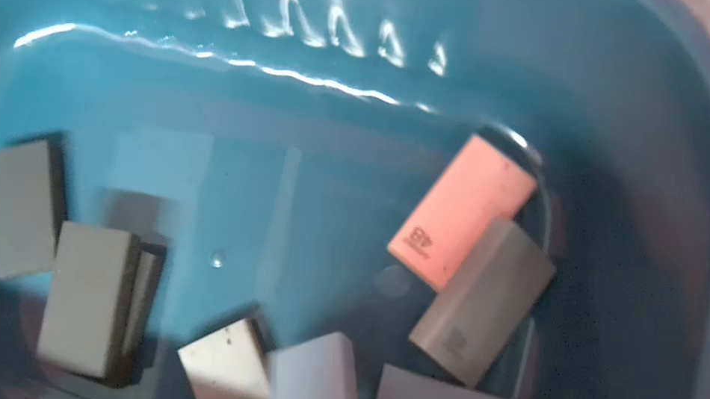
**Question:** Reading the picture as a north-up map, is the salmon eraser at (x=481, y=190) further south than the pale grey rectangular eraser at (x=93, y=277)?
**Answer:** no

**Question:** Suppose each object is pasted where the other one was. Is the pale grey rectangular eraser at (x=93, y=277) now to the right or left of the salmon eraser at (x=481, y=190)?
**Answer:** right

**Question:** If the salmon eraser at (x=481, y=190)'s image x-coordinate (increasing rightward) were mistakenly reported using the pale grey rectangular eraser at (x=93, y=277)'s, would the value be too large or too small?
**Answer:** too small

